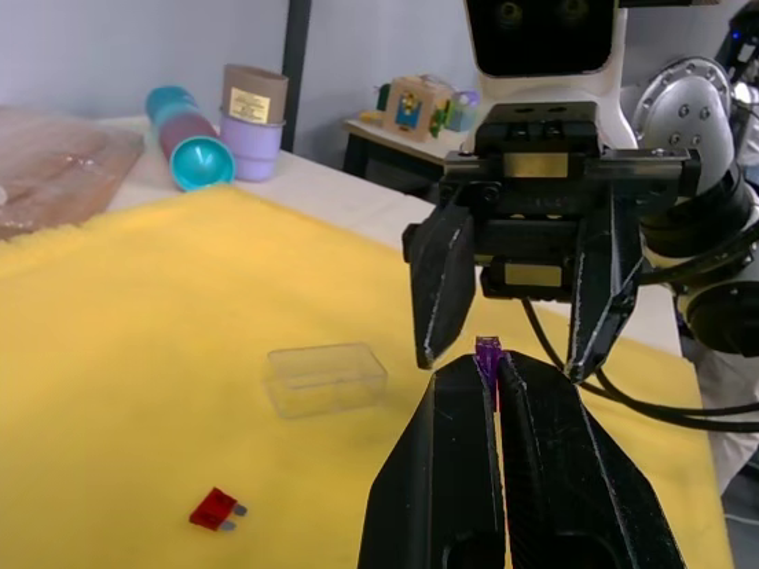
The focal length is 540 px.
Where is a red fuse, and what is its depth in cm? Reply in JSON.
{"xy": [216, 507], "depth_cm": 23.2}
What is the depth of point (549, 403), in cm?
7.6
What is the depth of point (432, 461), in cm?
6.6
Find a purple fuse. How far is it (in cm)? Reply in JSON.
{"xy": [488, 351], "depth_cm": 9.6}
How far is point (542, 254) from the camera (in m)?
0.177
